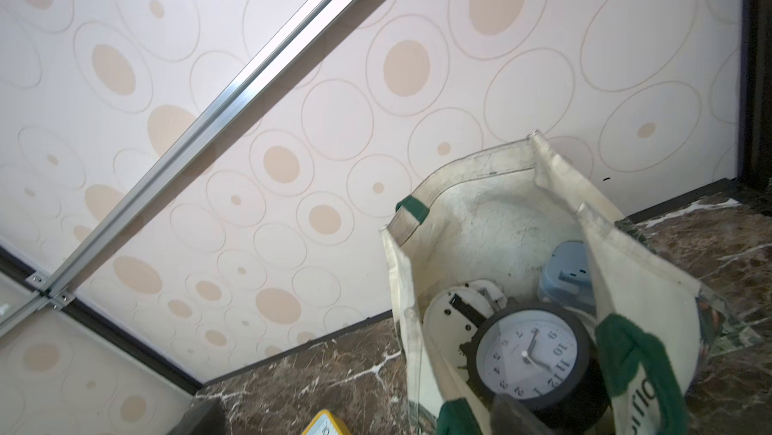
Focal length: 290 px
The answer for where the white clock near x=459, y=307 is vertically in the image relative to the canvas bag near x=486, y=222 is down.
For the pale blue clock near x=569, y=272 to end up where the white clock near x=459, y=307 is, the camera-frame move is 11.5 cm to the left, 4.1 cm down and 2.7 cm forward.
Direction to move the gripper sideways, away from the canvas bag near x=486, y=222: left.
